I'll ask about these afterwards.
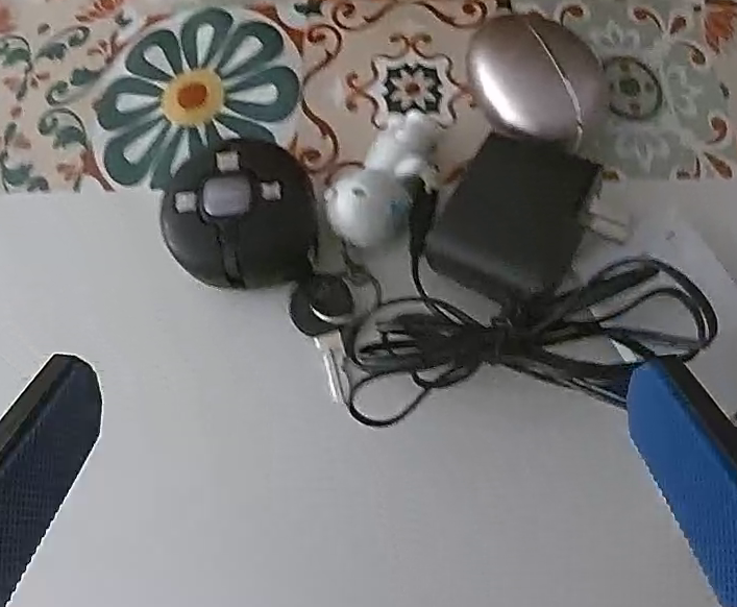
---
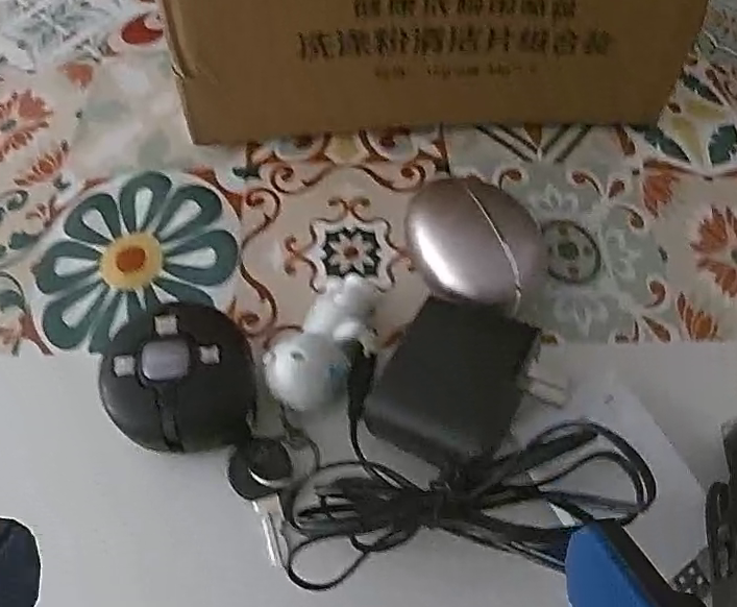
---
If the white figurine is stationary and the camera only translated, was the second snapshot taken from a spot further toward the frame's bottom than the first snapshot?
no

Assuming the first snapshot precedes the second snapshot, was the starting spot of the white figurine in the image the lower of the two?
no

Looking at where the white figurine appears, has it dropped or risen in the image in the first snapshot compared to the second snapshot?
risen

